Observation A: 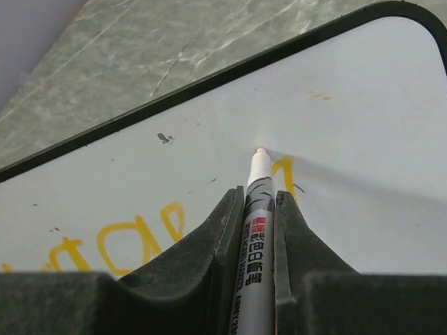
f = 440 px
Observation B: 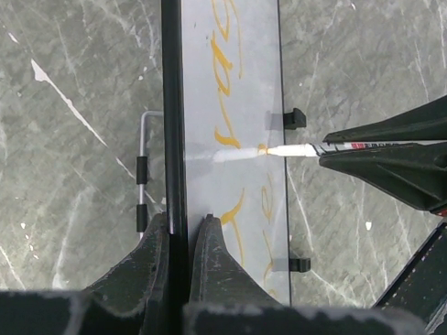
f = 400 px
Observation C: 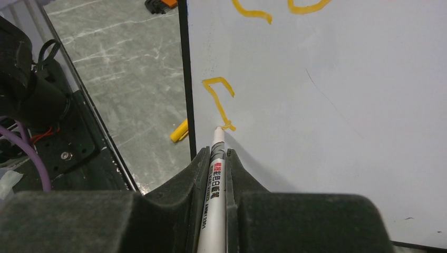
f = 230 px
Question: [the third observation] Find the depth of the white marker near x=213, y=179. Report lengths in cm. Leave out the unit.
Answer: 11.2

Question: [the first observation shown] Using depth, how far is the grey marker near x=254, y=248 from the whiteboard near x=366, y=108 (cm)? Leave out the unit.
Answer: 8.8

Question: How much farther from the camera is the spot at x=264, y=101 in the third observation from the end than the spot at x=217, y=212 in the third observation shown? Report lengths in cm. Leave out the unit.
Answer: 8.5

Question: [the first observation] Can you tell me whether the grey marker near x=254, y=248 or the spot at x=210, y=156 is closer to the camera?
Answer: grey marker near x=254, y=248

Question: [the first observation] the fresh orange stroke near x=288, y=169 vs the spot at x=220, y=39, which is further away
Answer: spot at x=220, y=39

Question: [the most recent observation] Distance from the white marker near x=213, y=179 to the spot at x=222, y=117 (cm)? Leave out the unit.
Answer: 8.0

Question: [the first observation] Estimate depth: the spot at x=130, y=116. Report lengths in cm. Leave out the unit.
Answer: 18.9

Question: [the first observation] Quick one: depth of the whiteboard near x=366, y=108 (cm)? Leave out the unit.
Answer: 16.7

